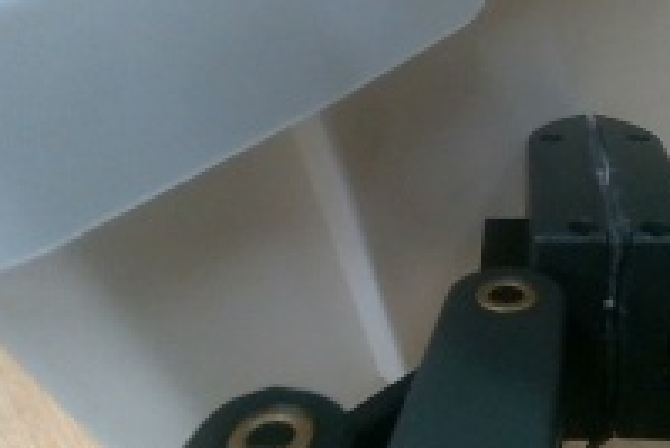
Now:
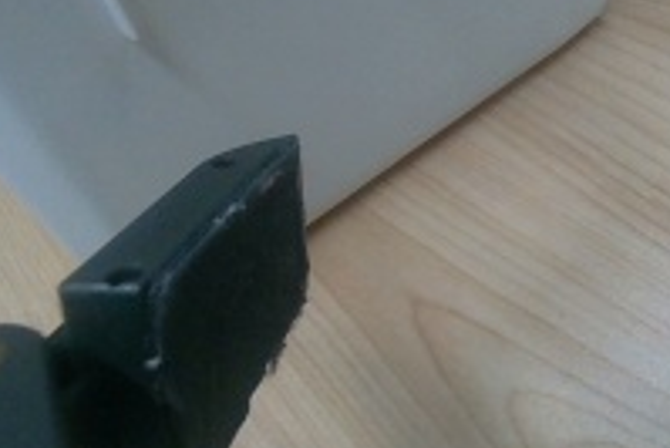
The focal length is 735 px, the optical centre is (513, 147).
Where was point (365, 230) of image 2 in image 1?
hidden
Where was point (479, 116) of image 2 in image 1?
hidden
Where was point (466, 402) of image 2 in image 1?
out of view
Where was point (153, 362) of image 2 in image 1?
on the gripper
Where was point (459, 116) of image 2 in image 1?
hidden
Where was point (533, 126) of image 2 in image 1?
out of view
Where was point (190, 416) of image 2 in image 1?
on the gripper
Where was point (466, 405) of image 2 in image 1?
out of view
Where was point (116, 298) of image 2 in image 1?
on the gripper
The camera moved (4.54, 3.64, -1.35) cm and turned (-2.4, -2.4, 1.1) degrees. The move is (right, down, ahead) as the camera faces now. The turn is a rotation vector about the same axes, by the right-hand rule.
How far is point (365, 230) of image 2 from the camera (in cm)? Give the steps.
Match in image 1: hidden, so can't triangulate
Depth by eye ≈ 17.6 cm
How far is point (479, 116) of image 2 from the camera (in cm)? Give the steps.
Match in image 1: hidden, so can't triangulate
Depth by eye ≈ 20.3 cm
